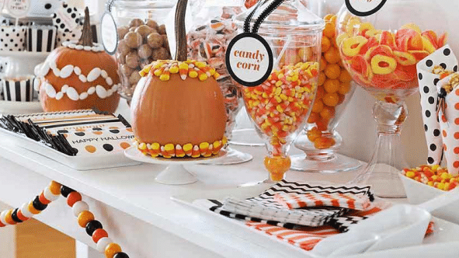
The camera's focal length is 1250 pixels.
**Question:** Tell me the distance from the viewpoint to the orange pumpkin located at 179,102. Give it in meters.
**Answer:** 1.77 m.

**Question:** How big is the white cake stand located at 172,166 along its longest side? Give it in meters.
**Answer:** 0.14 m.

